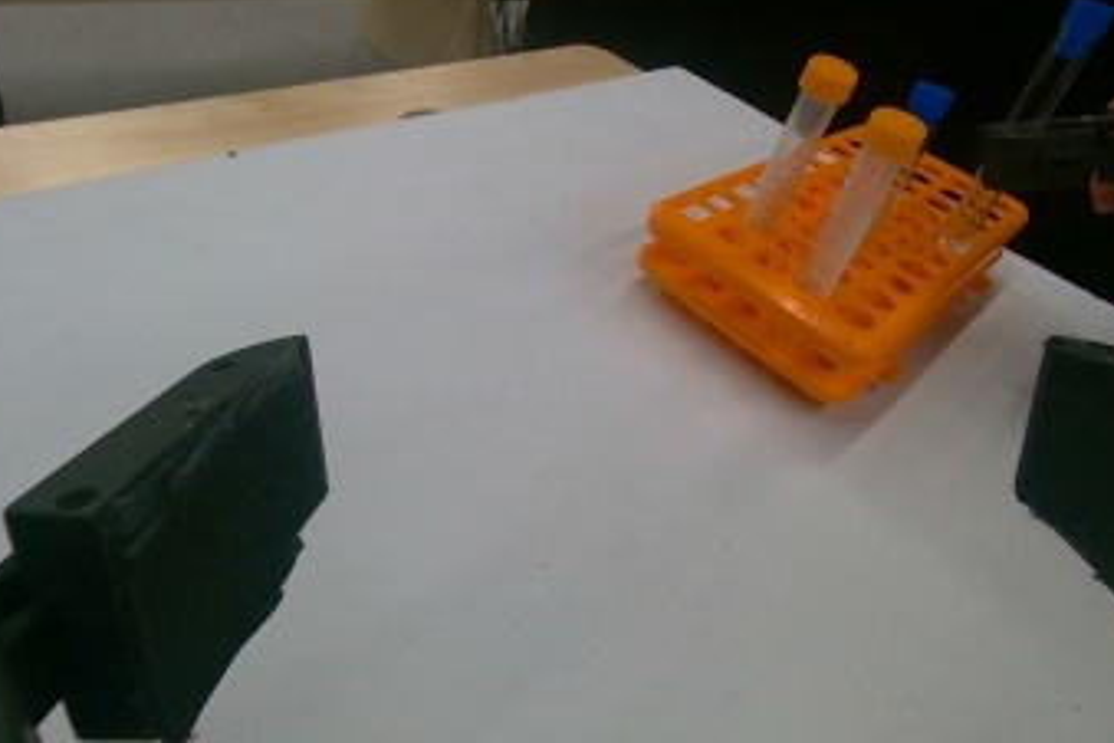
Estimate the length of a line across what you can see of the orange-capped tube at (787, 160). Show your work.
Actual size ~ 7.9 cm
Edges: (756, 224), (838, 59)
Size in the image = sqrt((838 - 756)**2 + (224 - 59)**2) = 184 px
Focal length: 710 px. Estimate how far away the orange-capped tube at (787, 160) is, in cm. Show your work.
Distance = focal length * actual size / size in the image = 710 * 7.9 / 184 = 30.5 cm
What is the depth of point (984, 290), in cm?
44.3
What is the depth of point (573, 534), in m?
0.25
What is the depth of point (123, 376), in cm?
25.6
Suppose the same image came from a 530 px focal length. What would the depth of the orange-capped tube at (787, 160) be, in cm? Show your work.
Distance = focal length * actual size / size in the image = 530 * 7.9 / 184 = 22.8 cm
